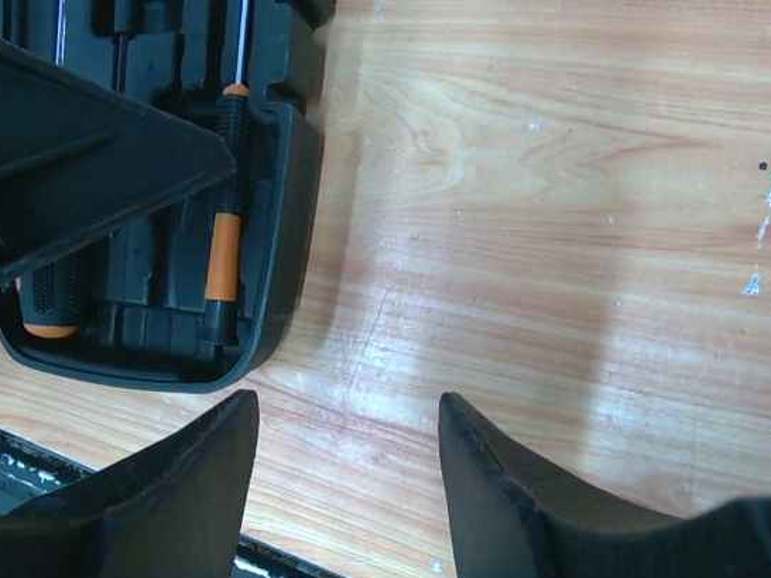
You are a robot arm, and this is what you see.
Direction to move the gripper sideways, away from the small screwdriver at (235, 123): right.
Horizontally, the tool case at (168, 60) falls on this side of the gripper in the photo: left
